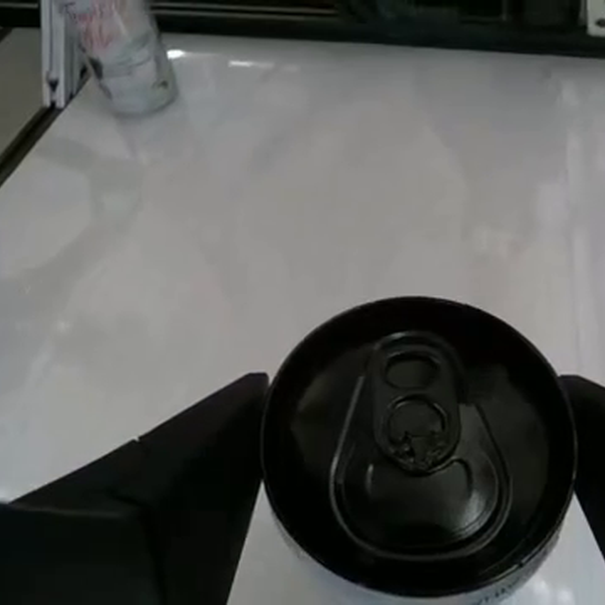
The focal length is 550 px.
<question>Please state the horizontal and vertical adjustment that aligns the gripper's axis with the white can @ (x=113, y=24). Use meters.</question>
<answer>In the end effector's frame, pointing the fingers straight at the white can @ (x=113, y=24) calls for a shift of 0.189 meters left and 0.107 meters up.</answer>
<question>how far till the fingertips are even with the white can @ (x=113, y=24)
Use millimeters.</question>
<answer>Approx. 328 millimeters.</answer>
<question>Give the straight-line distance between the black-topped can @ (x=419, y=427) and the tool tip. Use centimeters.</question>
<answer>About 1.7 centimeters.</answer>
